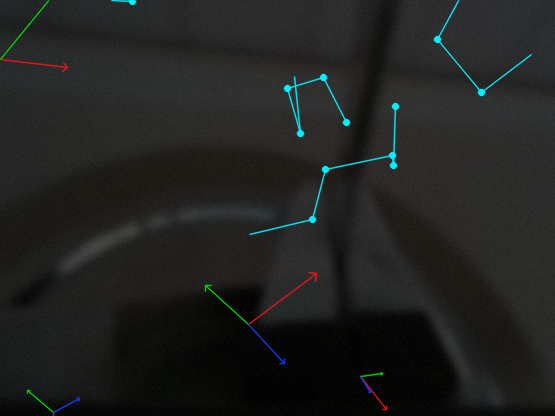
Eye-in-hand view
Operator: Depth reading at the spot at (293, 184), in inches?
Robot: 9.1 inches.
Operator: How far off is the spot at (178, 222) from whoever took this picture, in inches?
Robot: 8.0 inches.
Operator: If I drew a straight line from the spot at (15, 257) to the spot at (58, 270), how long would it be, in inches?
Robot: 0.8 inches.
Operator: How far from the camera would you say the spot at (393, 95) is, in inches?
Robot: 10.9 inches.
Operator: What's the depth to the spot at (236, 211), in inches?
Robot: 8.3 inches.
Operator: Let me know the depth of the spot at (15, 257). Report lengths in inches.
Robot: 7.0 inches.
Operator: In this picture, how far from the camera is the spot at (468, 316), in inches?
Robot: 8.0 inches.
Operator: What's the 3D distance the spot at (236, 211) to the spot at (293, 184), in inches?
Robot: 1.7 inches.
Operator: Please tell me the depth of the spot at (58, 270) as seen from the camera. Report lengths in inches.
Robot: 7.0 inches.
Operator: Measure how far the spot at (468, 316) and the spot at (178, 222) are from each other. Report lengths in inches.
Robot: 6.6 inches.
